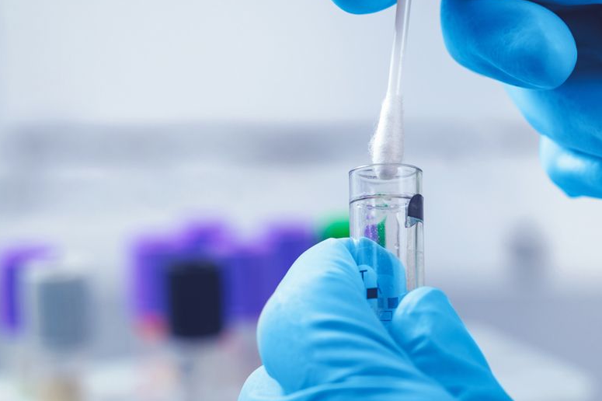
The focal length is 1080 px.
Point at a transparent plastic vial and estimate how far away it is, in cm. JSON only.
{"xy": [387, 230], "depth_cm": 18.2}
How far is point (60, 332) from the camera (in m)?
0.316
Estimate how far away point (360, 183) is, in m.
0.180
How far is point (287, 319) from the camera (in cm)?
17.0
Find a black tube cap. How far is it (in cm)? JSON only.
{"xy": [195, 299], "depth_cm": 31.8}
